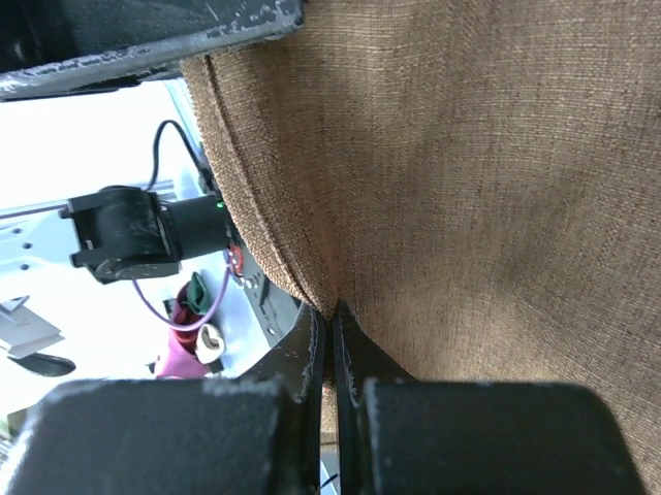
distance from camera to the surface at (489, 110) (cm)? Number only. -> 12.6
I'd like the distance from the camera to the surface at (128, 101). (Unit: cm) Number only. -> 63.1
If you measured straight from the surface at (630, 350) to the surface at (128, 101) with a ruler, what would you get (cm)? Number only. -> 71.0
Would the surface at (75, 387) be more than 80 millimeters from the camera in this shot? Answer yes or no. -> No
